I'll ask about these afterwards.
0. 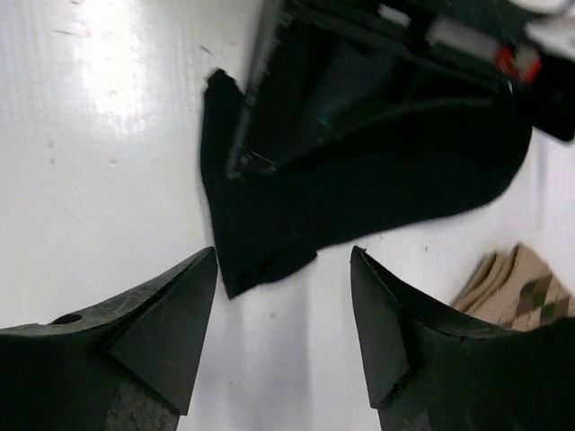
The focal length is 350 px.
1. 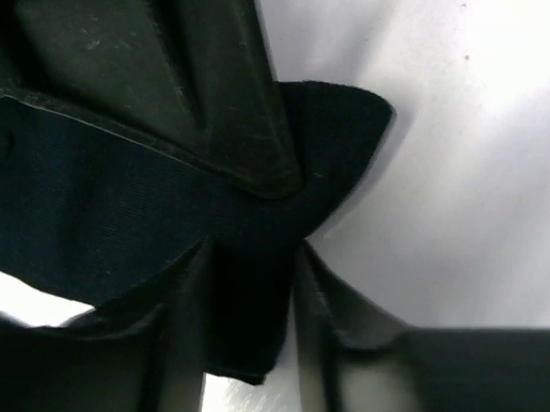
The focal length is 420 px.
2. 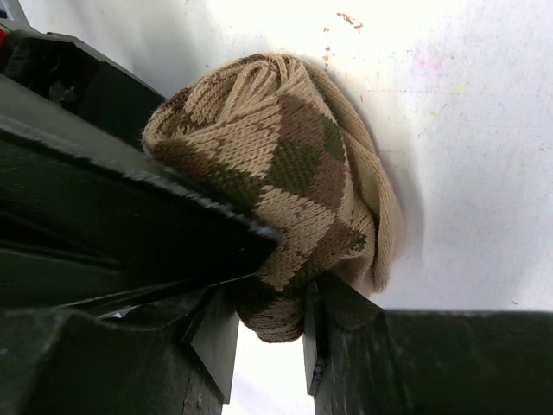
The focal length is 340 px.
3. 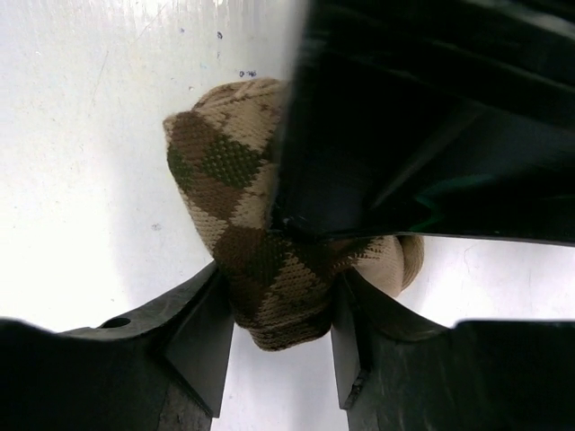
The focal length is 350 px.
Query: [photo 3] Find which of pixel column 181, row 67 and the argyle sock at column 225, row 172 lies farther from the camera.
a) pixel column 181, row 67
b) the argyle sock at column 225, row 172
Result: a
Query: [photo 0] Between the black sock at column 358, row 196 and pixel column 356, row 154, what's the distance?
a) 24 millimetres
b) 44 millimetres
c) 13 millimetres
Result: a
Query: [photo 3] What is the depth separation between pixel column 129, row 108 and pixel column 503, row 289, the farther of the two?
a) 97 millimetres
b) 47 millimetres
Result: b
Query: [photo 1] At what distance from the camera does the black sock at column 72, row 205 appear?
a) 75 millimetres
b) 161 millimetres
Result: b
